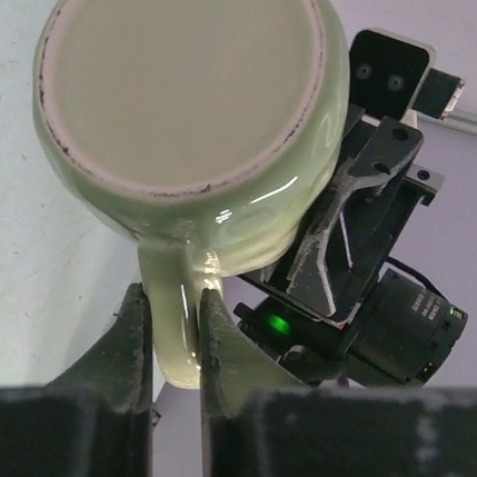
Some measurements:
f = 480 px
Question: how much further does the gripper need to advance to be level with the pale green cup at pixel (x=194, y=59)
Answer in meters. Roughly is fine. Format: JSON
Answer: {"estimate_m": 0.02}

